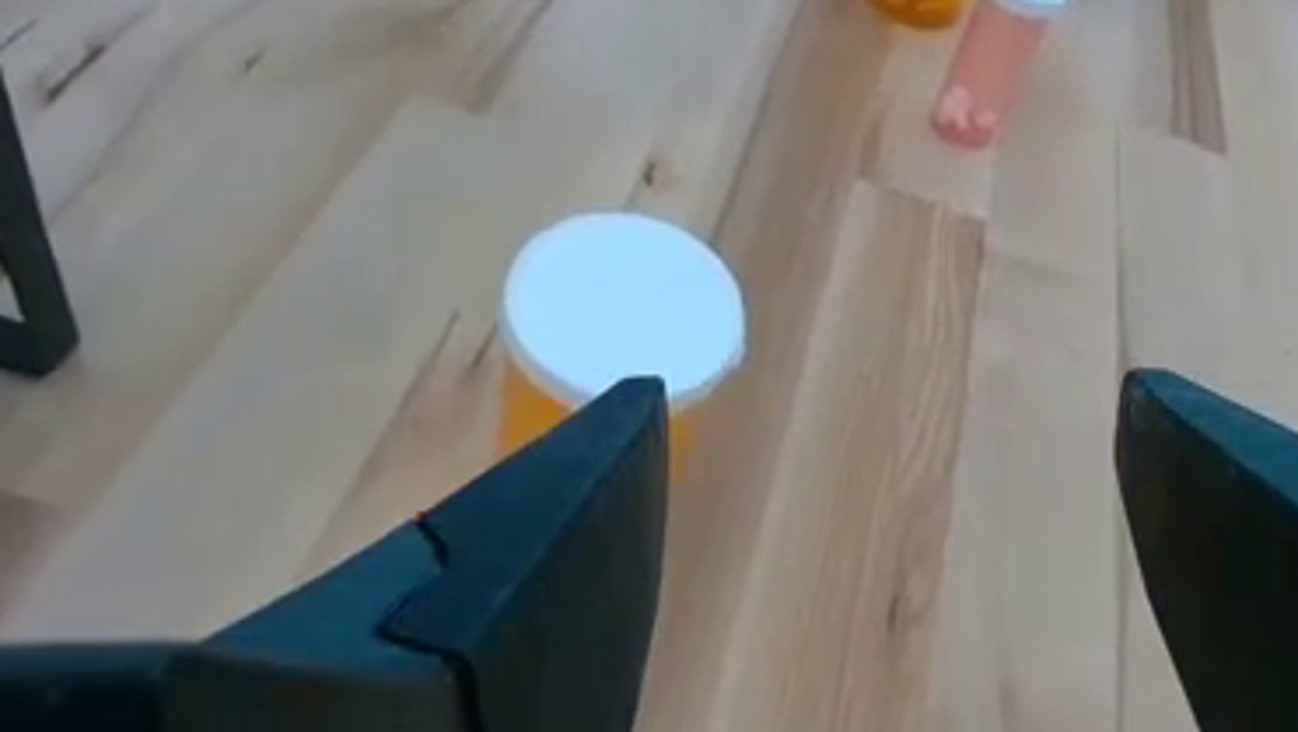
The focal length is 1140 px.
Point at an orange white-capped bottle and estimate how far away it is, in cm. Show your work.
Position in the image: (610, 330)
Edges: (498, 322), (744, 352)
Size in pixels = √((744 − 498)² + (352 − 322)²) = 248 px
Actual size ≈ 4.5 cm
Depth = focal length × actual size ÷ size in pixels = 1140 × 4.5 ÷ 248 = 20.7 cm
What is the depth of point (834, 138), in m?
0.366
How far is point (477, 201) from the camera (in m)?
0.309
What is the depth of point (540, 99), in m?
0.344
